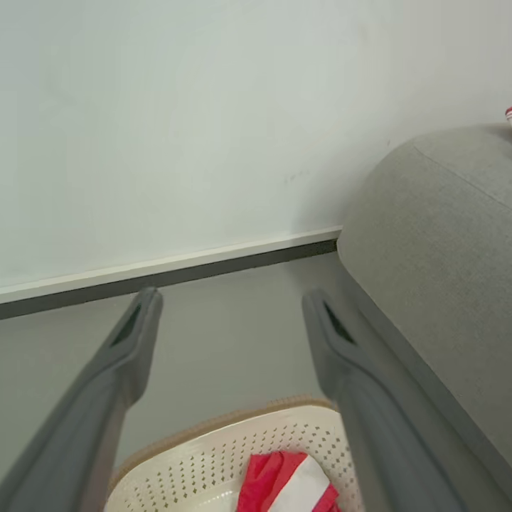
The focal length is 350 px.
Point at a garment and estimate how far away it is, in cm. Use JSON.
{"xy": [286, 481], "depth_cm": 41.3}
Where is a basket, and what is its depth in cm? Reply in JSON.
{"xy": [181, 475], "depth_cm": 38.7}
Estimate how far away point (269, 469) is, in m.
0.422
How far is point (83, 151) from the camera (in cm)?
48.2
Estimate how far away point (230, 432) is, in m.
0.378
